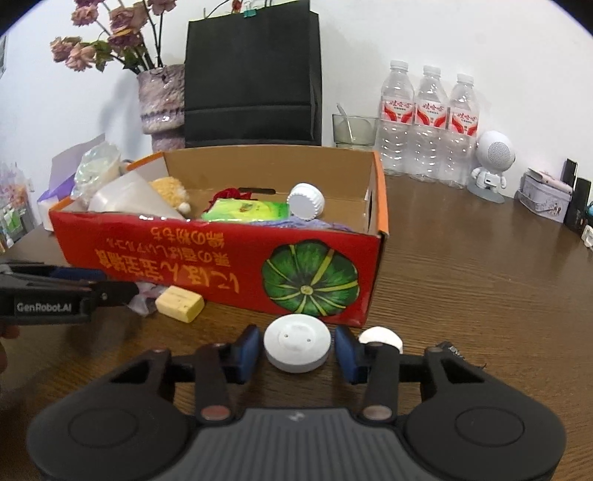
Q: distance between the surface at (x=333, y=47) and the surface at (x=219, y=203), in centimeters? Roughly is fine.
44 centimeters
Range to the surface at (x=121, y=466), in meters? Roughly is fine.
0.03 meters
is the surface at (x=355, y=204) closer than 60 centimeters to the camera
Yes
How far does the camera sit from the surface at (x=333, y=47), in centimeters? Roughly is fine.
41 centimeters
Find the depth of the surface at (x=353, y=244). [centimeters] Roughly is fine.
14 centimeters
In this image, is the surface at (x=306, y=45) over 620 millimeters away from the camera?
No
